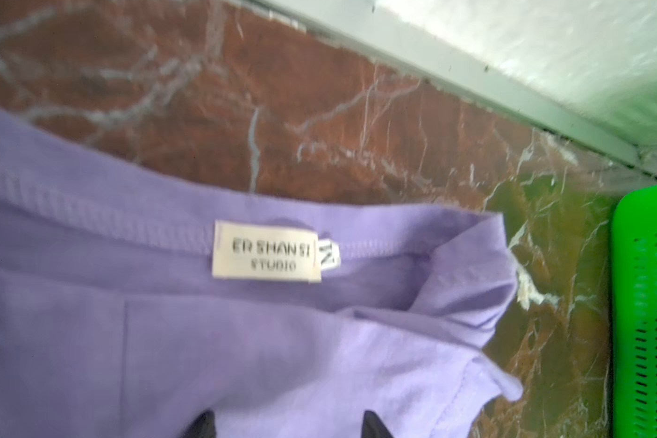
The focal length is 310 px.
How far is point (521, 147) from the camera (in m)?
0.201
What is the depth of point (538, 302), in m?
0.216
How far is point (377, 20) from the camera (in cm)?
15.6
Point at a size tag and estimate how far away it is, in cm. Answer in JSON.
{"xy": [256, 253], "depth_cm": 10.6}
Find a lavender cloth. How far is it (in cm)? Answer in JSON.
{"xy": [44, 332], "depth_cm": 7.8}
